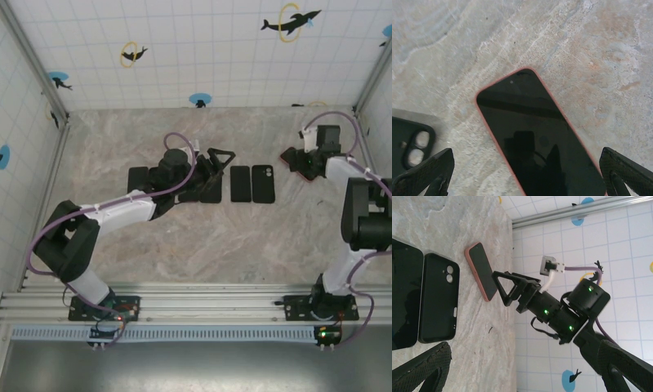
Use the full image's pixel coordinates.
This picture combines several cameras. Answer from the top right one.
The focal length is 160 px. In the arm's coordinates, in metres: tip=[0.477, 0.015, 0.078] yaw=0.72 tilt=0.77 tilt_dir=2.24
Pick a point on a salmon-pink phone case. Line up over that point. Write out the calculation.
Salmon-pink phone case: at (540, 139)
Going straight down, the gripper lands at: (524, 154)
Gap right in the image ≈ 0.016 m
Gap up in the image ≈ 0.014 m
Image right, in the arm's axes = (cos(yaw), sin(yaw)) = (cos(0.72), sin(0.72)) = (0.752, 0.659)
Image up, in the arm's axes = (-sin(yaw), cos(yaw)) = (-0.659, 0.752)
Move = gap right × image right + gap up × image up = 0.016 × (0.752, 0.659) + 0.014 × (-0.659, 0.752) = (0.003, 0.021) m
New position = tip + move = (0.477, 0.015) + (0.003, 0.021) = (0.480, 0.036) m
Distance to move = √(0.003² + 0.021²) = 0.021 m
Lined up already (within 0.02 m)? 0.021 ≥ 0.02, so no
